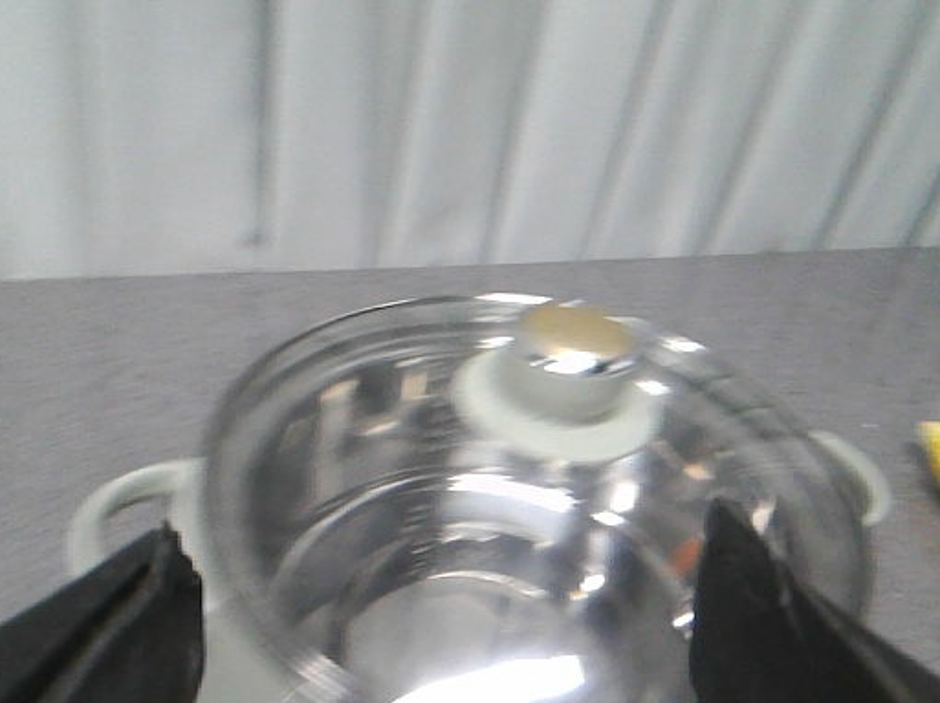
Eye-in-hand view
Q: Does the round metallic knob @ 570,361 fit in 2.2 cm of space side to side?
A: No
